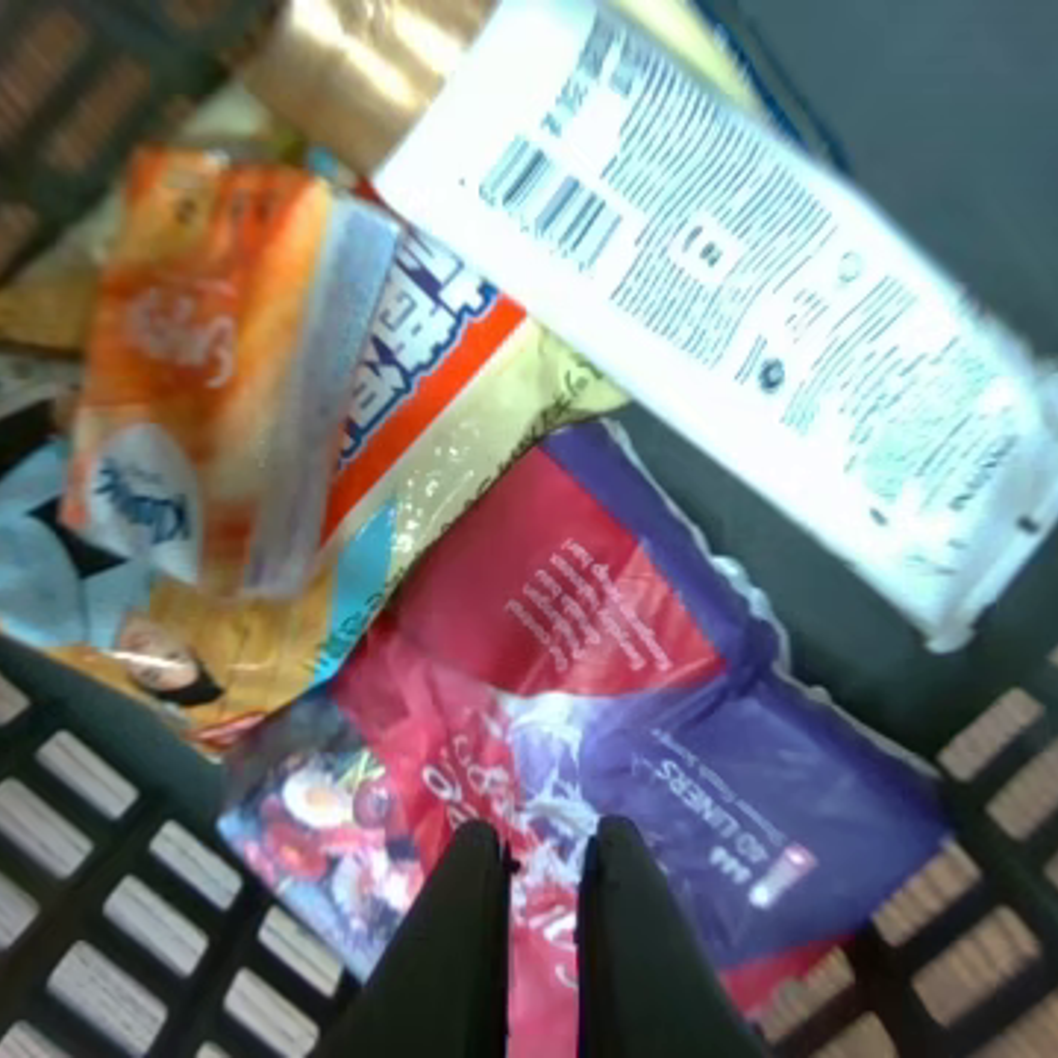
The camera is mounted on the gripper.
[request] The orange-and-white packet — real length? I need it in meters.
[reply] The actual length of the orange-and-white packet is close to 0.074 meters.
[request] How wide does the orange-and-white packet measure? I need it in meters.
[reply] A gripper closing on the orange-and-white packet needs an opening of about 0.051 meters.
